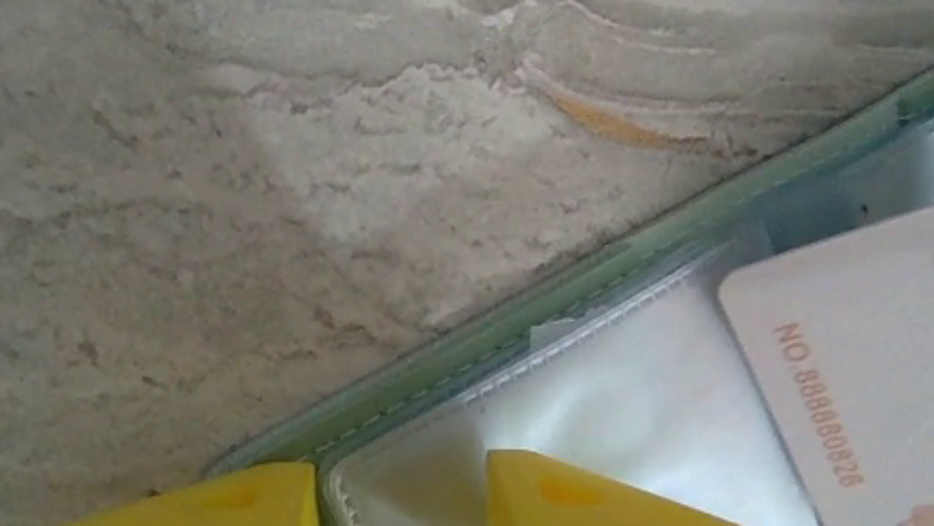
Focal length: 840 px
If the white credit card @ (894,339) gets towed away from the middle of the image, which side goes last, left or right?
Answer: Left.
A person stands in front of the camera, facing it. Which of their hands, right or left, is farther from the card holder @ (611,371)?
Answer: Right.
